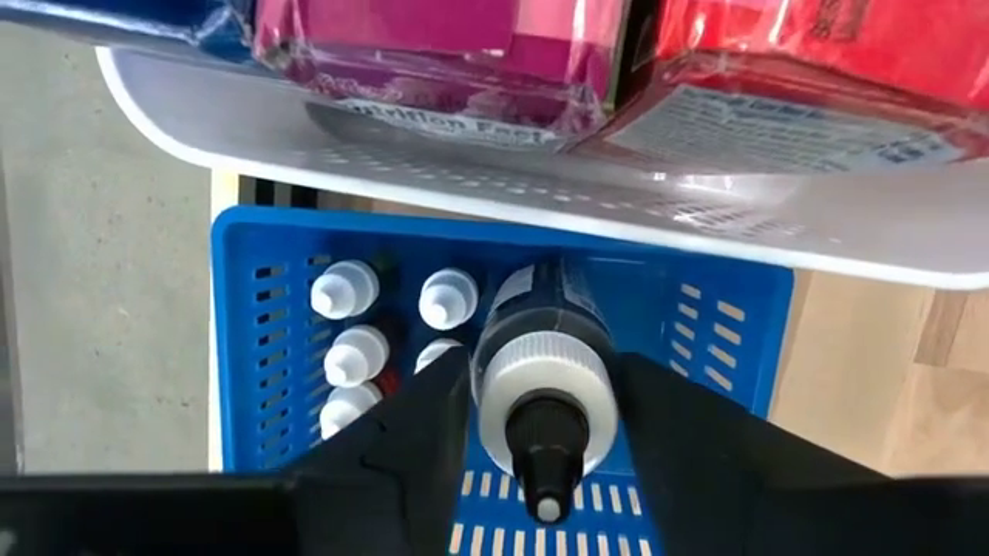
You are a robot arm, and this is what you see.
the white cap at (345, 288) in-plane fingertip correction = 6 cm to the left, 0 cm up.
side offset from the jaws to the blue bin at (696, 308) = 5 cm to the right.
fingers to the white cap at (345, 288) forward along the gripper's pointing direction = 4 cm.
